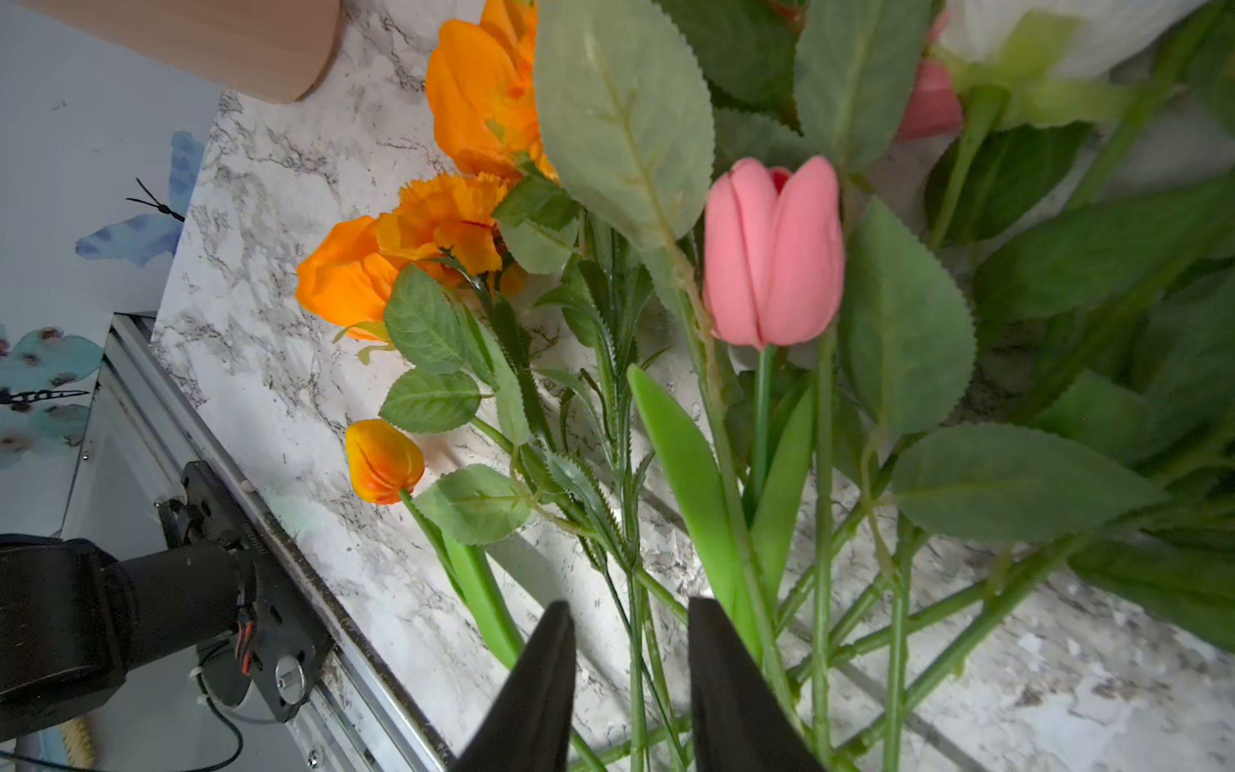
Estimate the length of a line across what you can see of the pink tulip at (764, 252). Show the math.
Real size ≈ 2.6 cm
Endpoints: (705, 252), (843, 252)
Size in pixels = 843 - 705 = 138 px
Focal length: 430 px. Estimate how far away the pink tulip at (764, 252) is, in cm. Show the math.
Distance from the camera = focal length * real size / size in pixels = 430 * 2.6 / 138 = 8.1 cm
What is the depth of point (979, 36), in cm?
12.0
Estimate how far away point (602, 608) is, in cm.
21.1
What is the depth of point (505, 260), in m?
0.218
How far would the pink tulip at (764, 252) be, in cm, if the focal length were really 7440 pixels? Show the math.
Distance from the camera = focal length * real size / size in pixels = 7440 * 2.6 / 138 = 140.2 cm
